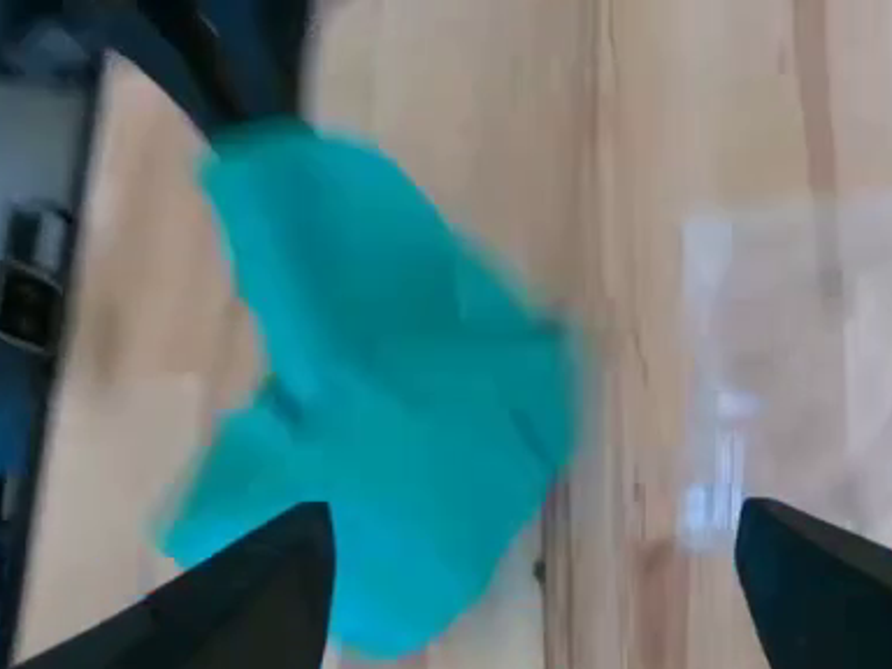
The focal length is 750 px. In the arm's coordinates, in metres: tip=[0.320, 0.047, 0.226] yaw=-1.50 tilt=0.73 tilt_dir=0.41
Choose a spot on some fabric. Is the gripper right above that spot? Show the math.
Fabric: at (407, 419)
Going straight down, the gripper lands at: (645, 619)
Error right in the image: about -0.073 m
Error up in the image: about 0.065 m
Image right, in the arm's axes = (cos(yaw), sin(yaw)) = (cos(-1.50), sin(-1.50)) = (0.071, -0.997)
Image up, in the arm's axes = (-sin(yaw), cos(yaw)) = (0.997, 0.071)
Move = error right * image right + error up * image up = -0.073 * (0.071, -0.997) + 0.065 * (0.997, 0.071) = (0.060, 0.077) m
Target = tip + move = (0.320, 0.047) + (0.060, 0.077) = (0.380, 0.124) m
Distance to move = sqrt(0.060^2 + 0.077^2) = 0.098 m
Lined up (within 0.02 m)? 0.098 >= 0.02, so no
